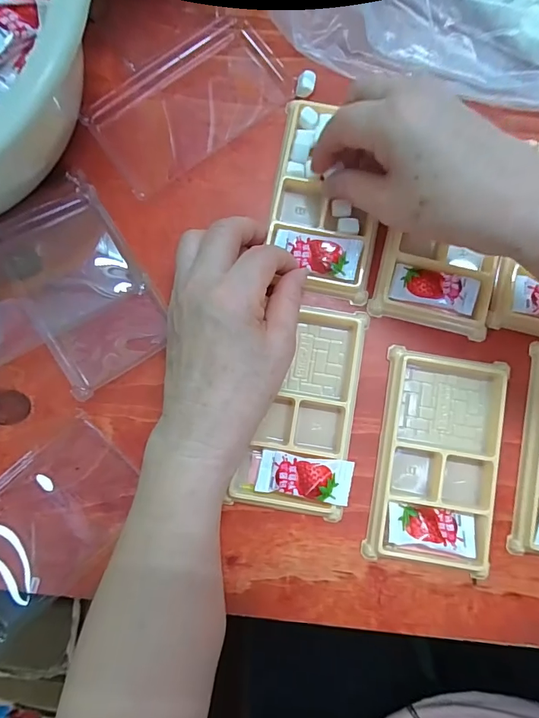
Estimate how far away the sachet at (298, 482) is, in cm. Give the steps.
Edges: (257, 468), (351, 485)
Physical size ≈ 6.1 cm
Apparent size = √((351 - 257)² + (485 - 468)²) = 96 px
Focal length ≈ 430 px
Depth = focal length · physical size / apparent size = 430 · 6.1 / 96 = 27.3 cm
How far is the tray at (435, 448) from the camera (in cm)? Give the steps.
Edges: (451, 357), (424, 562)
Physical size ≈ 13.3 cm
Apparent size = √((451 - 424)² + (562 - 357)²) = 207 px
Depth = focal length · physical size / apparent size = 430 · 13.3 / 207 = 27.6 cm
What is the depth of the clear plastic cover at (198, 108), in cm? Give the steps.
Edges: (109, 160), (270, 48)
Physical size ≈ 14.2 cm
Apparent size = √((270 - 109)² + (160 - 48)²) = 196 px
Depth = focal length · physical size / apparent size = 430 · 14.2 / 196 = 31.2 cm
